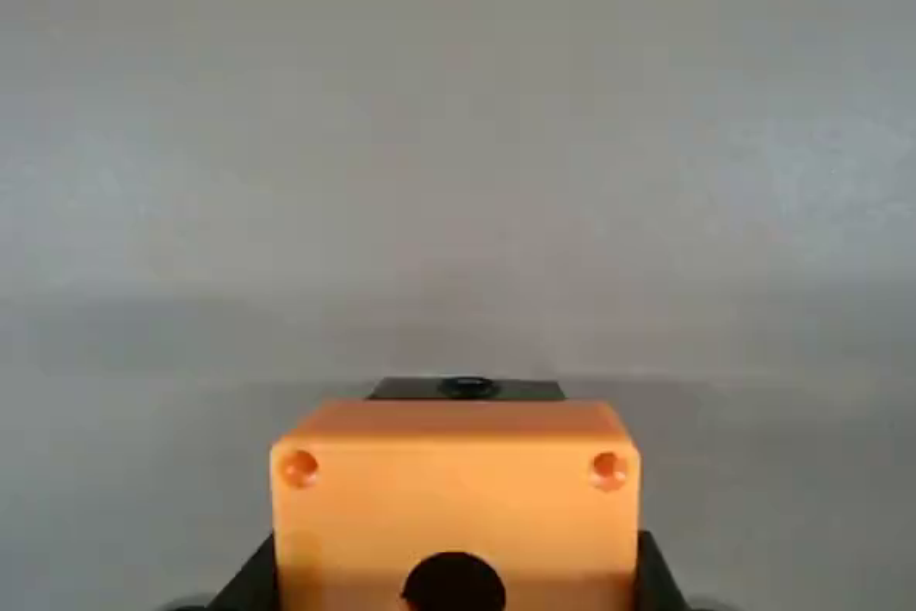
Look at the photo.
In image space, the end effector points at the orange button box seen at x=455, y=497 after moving up.
